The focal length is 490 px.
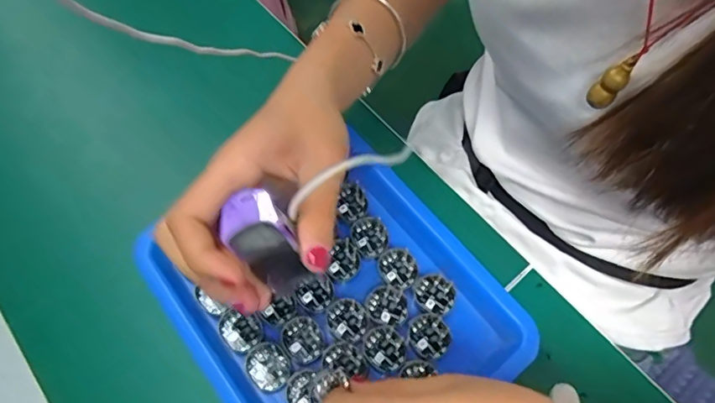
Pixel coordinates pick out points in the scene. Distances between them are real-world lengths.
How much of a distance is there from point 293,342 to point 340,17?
20.8 centimetres

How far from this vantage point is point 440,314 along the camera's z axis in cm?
31.7

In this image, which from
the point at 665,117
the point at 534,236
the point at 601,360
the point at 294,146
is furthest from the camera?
the point at 534,236

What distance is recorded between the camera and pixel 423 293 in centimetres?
32.4

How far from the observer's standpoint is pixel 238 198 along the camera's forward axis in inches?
8.64

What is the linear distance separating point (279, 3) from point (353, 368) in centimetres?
99.0

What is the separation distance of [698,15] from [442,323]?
0.214m

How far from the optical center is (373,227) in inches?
13.49

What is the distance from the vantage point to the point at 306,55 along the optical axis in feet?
0.973

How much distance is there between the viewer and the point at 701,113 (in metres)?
0.165

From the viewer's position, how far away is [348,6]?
1.055 ft

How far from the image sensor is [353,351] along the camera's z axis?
306 mm

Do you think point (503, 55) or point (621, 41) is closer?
point (621, 41)

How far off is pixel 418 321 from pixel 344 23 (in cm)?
19.5

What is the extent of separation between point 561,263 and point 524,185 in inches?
2.60

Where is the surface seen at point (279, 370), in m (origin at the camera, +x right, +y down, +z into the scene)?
(-0.048, 0.103, 0.299)

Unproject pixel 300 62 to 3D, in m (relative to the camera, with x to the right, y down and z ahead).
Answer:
(-0.034, -0.083, 0.291)

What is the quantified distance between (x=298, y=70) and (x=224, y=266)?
0.131 m

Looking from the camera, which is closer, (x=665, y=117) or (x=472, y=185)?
(x=665, y=117)

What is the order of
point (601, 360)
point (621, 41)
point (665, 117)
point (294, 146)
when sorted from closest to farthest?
point (665, 117), point (621, 41), point (294, 146), point (601, 360)

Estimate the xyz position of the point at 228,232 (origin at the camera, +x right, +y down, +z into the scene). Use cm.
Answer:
(-5.6, 1.3, 21.1)

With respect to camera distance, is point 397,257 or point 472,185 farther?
point 472,185

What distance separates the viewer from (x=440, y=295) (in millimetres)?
323
